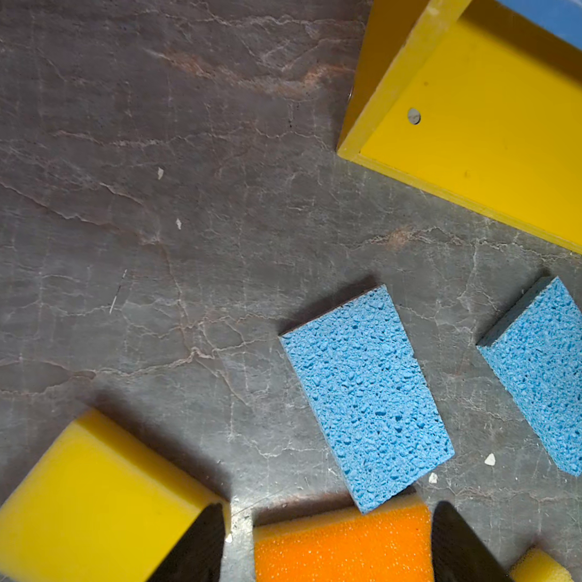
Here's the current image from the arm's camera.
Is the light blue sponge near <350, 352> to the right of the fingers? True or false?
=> True.
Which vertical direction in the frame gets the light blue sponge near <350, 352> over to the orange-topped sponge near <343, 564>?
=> down
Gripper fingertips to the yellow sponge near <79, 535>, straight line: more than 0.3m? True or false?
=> False.
